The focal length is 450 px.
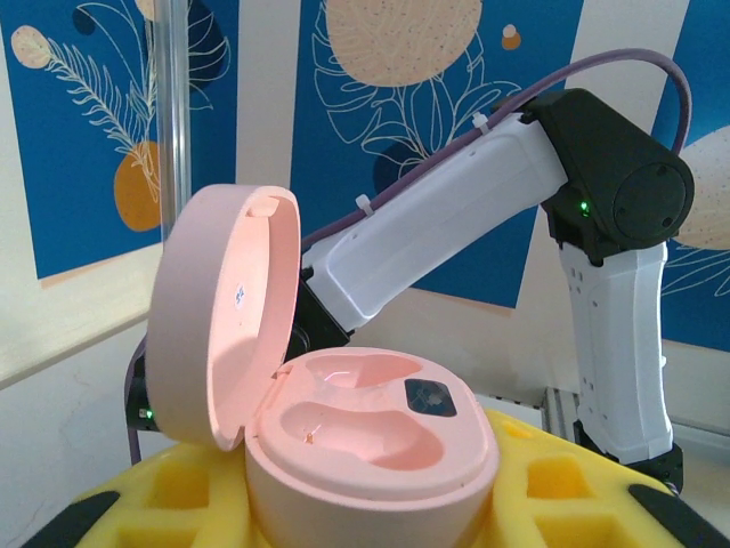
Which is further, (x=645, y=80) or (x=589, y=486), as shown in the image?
(x=645, y=80)

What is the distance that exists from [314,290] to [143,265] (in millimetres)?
670

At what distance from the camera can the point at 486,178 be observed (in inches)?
11.21

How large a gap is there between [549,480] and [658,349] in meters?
0.332

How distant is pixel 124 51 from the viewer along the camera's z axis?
70.8 cm

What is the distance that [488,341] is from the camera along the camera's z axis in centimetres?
76.1

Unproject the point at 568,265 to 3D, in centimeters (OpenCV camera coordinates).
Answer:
(16.1, -0.6, 35.5)

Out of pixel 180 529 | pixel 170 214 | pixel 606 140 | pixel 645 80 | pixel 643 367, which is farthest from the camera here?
pixel 170 214

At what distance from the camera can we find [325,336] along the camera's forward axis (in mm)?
298

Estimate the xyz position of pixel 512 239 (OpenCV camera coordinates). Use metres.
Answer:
(0.231, -0.054, 0.705)

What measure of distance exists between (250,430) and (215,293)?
1.07 inches

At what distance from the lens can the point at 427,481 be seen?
0.064 metres

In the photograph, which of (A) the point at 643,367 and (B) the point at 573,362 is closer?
(A) the point at 643,367

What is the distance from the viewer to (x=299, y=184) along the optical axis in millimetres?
793

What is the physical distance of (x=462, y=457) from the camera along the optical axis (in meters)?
0.071

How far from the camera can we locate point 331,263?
28.9 cm

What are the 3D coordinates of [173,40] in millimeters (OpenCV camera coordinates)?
(-330, -400, 764)

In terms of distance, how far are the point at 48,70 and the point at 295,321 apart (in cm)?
57.9

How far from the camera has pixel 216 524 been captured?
0.204ft

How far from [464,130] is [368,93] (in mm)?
165

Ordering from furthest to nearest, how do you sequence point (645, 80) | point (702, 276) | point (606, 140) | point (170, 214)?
point (170, 214) → point (702, 276) → point (645, 80) → point (606, 140)

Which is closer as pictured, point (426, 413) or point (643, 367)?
point (426, 413)

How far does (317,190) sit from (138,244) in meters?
0.345
